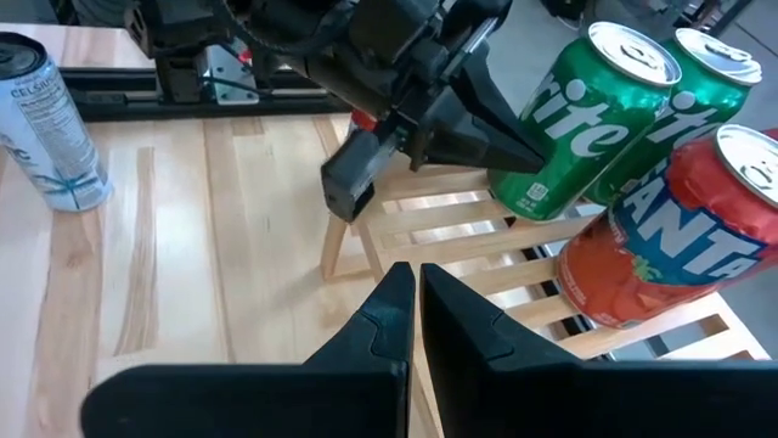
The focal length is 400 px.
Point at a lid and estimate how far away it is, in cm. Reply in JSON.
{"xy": [627, 49], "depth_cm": 21.0}
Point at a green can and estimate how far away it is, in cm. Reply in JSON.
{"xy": [598, 102], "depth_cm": 21.0}
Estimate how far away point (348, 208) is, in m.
0.217
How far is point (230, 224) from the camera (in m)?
0.419
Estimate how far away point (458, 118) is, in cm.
22.6
